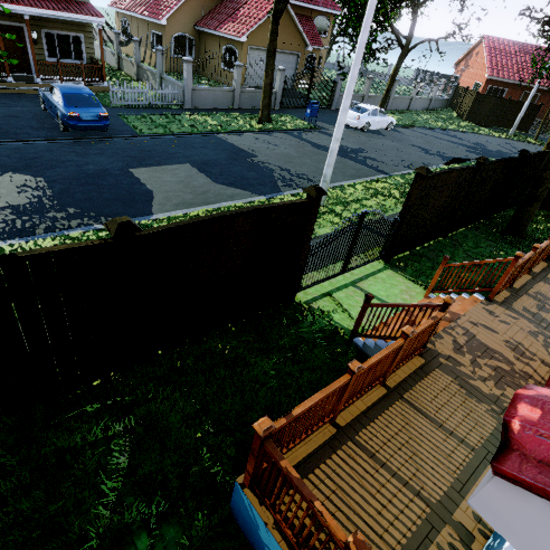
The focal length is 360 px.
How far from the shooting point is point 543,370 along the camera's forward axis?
606cm

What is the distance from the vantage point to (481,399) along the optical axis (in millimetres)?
5298

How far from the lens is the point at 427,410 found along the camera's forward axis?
16.3ft

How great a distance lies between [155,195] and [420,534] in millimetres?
10491

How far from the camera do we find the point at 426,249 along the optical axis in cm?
1090

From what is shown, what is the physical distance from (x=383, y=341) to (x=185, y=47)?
3059 centimetres

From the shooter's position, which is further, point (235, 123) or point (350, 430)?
point (235, 123)

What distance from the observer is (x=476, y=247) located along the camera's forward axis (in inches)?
455

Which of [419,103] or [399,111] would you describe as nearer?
[399,111]

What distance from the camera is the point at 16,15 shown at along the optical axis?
56.3ft

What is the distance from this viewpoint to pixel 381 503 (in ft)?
12.6

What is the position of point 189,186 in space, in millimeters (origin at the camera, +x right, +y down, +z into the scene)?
(-2907, -3017, 12133)

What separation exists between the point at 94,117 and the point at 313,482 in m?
15.0

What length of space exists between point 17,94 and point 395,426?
21.0m

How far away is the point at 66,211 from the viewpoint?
946cm

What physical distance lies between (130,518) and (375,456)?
290cm

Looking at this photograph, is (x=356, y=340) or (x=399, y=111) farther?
(x=399, y=111)

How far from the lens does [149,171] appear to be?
12.5 m

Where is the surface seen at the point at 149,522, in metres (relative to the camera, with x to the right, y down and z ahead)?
(-1.41, 2.77, 3.95)

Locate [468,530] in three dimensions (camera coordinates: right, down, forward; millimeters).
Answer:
(2047, 2697, 3789)

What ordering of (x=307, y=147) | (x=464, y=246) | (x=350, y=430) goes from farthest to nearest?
1. (x=307, y=147)
2. (x=464, y=246)
3. (x=350, y=430)

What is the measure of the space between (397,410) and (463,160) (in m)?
21.5

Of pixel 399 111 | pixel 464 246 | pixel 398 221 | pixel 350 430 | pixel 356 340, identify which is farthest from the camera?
pixel 399 111
